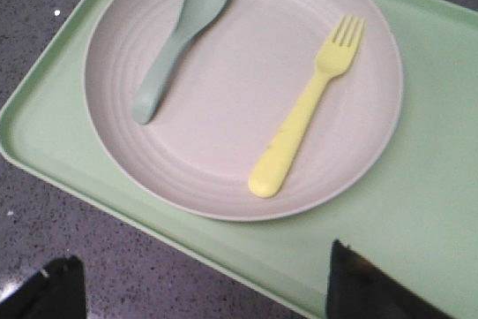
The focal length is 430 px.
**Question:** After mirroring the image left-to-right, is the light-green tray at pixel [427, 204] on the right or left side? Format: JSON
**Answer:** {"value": "left"}

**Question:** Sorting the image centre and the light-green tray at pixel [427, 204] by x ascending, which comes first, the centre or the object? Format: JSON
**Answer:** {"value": "the centre"}

